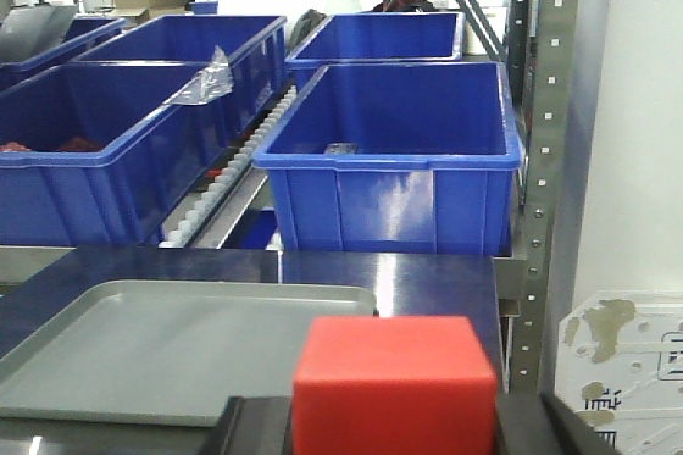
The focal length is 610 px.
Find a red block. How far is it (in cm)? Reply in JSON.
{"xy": [394, 395], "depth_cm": 9.6}
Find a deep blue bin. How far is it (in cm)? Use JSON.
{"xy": [110, 195], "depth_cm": 84.2}
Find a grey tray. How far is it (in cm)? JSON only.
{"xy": [159, 353], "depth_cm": 60.0}
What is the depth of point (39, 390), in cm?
55.2
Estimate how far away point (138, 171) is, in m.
0.893
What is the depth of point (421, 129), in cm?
116.4
